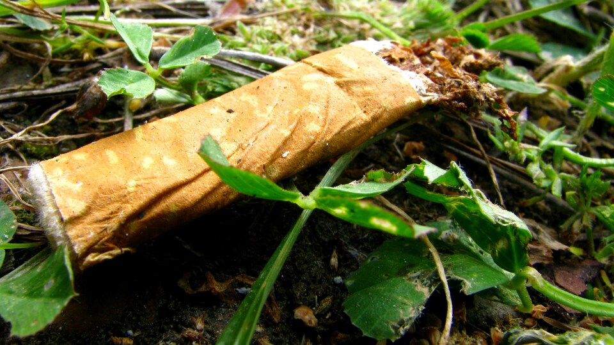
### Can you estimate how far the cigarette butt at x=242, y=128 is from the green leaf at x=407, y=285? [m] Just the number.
0.015

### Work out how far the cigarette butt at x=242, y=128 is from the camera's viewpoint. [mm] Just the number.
36

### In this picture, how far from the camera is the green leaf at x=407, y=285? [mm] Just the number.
35

